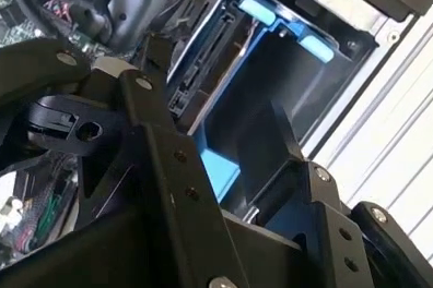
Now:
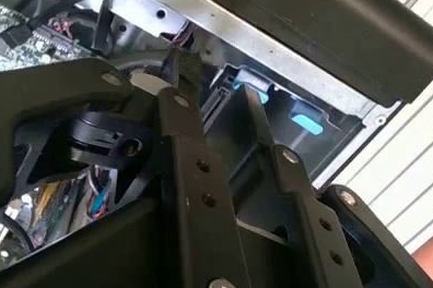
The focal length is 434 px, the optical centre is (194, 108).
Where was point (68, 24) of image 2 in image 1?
[67, 6]
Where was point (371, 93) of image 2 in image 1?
[382, 4]
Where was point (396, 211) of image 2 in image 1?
[412, 222]
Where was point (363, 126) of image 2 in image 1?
[376, 45]
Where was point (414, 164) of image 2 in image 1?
[427, 167]
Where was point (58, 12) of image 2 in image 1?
out of view
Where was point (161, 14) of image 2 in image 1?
out of view
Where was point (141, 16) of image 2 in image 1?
out of view
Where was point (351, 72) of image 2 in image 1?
out of view
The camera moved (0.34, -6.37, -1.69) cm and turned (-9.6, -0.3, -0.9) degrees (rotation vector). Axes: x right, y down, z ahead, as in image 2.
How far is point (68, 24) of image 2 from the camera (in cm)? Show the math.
In image 1: (67, 6)
Lens distortion: small
With the camera's turn undone = (67, 6) rotated by (9.6, 0.3, 0.9) degrees = (65, -77)
Parallax in y = -77 - 24 = -101 px
Pixels from centre = -77 - 108 = -185 px
Depth = (focal length * move down - pixels from centre * move ahead) / parallax = (434 * (-6.37) - (-185) * (-1.69)) / (-101) = (-2764.58 - 312.65) / (-101) = -3077.23 / (-101) = 30.5 cm
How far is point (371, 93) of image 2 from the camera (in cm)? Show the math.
In image 1: (382, 4)
Lens distortion: small
With the camera's turn undone = (382, 4) rotated by (9.6, 0.3, 0.9) degrees = (398, -74)
Parallax in y = -74 - 93 = -167 px
Pixels from centre = -74 - 108 = -182 px
Depth = (focal length * move down - pixels from centre * move ahead) / parallax = (434 * (-6.37) - (-182) * (-1.69)) / (-167) = (-2764.58 - 307.58) / (-167) = -3072.16 / (-167) = 18.4 cm
